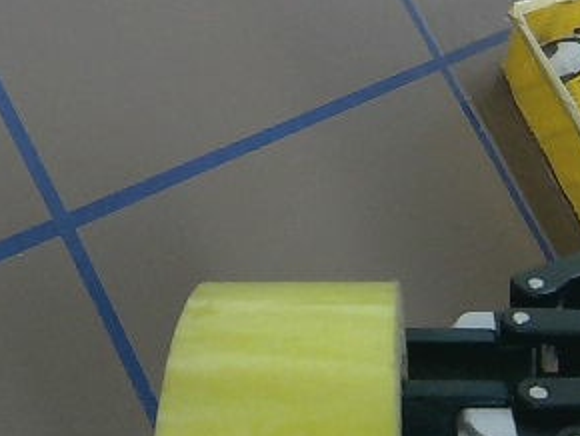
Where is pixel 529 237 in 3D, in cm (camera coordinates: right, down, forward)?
(18.6, 1.3, 77.1)

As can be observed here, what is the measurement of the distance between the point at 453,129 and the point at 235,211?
0.801ft

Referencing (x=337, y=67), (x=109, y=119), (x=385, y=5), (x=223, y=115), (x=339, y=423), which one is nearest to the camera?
(x=339, y=423)

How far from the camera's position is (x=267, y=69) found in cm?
64.7

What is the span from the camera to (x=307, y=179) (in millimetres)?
636

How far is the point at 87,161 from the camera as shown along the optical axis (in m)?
0.527

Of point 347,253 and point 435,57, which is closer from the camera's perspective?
point 347,253

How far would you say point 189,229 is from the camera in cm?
55.9

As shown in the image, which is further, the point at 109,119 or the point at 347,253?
the point at 347,253

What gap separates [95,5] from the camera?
0.567 metres

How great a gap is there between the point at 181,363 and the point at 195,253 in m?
0.323

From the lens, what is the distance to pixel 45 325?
18.88 inches

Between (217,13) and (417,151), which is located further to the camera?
(417,151)

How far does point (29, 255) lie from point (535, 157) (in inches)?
18.75

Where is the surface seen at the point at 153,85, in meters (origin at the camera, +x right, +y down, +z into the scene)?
(-0.086, -0.084, 0.577)

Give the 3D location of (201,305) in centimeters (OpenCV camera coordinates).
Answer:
(-2.4, 2.4, 25.5)

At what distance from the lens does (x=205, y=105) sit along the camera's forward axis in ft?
1.968

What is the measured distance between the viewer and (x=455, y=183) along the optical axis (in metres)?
0.735

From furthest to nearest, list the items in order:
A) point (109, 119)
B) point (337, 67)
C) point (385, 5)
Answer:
1. point (385, 5)
2. point (337, 67)
3. point (109, 119)

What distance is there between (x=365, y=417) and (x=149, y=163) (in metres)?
0.353

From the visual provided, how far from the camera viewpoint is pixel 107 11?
0.572 m

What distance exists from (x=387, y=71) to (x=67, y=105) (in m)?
0.289

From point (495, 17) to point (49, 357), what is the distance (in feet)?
1.792
